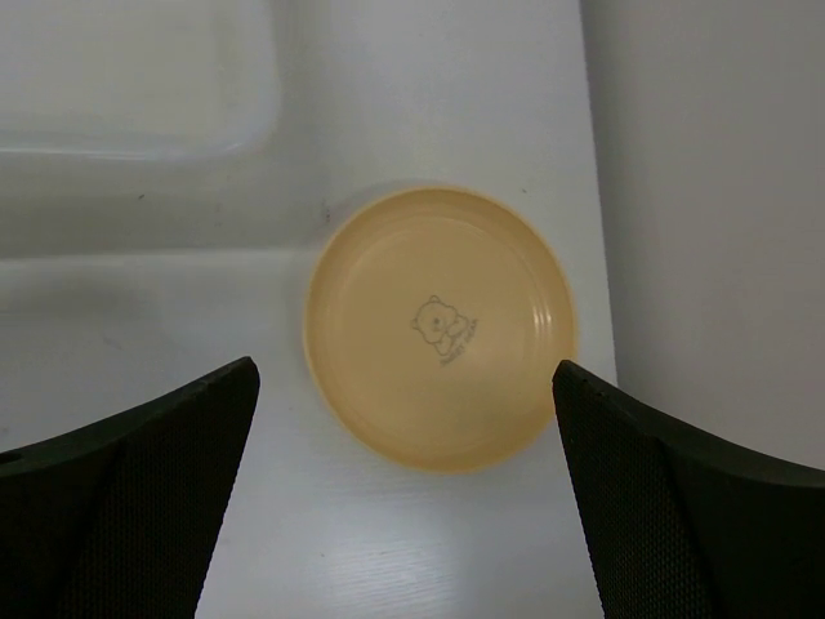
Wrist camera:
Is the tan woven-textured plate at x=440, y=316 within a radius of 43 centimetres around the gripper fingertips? yep
